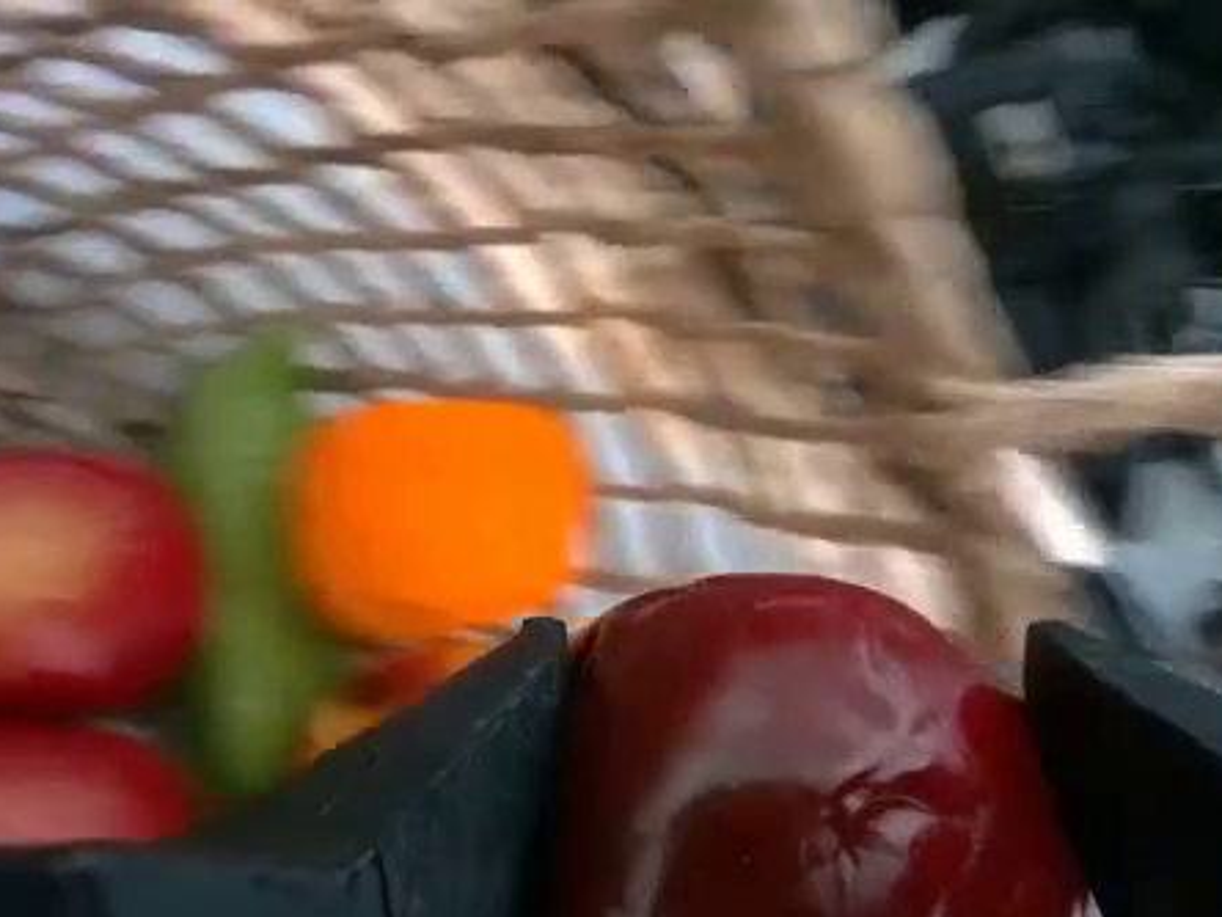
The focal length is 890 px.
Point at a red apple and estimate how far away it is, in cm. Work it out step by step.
Pixel: (26, 549)
Opposite edges: (27, 452), (27, 711)
Apparent size = 711 - 452 = 259 px
Actual size ≈ 5.2 cm
Distance from the camera = focal length * actual size / apparent size = 890 * 5.2 / 259 = 17.9 cm
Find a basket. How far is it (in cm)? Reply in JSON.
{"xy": [595, 205], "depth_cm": 20.0}
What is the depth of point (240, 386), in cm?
23.1
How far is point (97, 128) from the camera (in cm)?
20.7
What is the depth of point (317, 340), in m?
0.253
